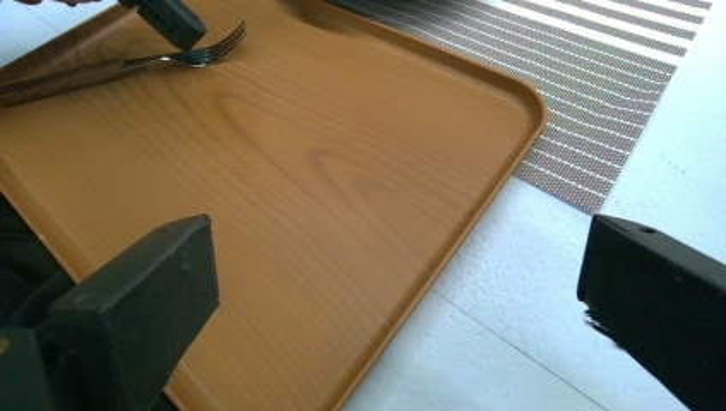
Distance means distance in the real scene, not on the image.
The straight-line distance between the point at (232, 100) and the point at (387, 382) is 219 mm.
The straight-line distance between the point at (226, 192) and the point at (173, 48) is 169 mm.
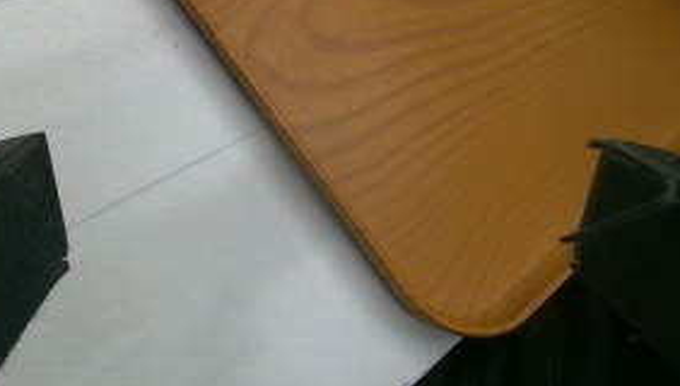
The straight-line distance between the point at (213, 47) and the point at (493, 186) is 128 mm.
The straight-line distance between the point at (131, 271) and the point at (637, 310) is 137 mm.
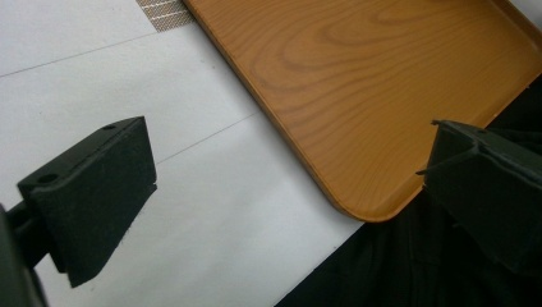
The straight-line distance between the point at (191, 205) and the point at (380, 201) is 130 mm.
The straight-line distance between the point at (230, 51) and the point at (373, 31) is 149 mm.
